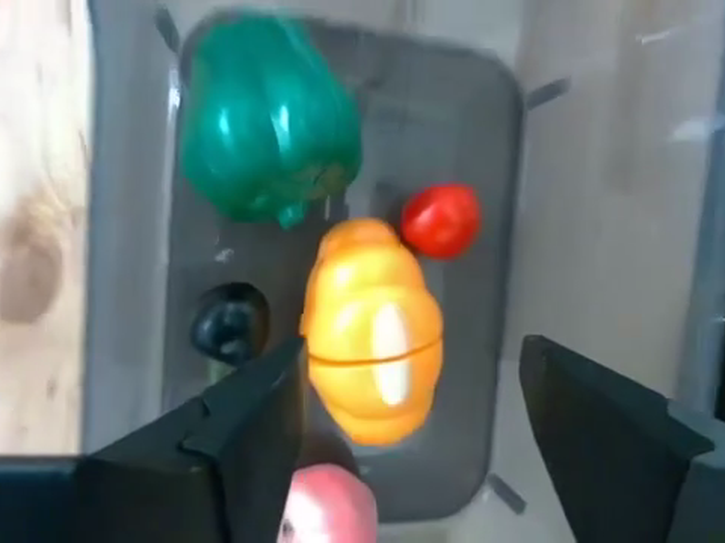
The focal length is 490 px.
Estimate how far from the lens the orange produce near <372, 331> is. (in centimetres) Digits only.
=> 13.8
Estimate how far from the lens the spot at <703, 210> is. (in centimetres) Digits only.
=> 20.5
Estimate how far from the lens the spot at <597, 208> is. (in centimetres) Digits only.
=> 19.4
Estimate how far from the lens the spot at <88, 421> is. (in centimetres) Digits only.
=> 16.2
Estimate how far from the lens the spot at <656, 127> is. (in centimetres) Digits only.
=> 20.0
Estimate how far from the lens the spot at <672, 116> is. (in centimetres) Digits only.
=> 20.2
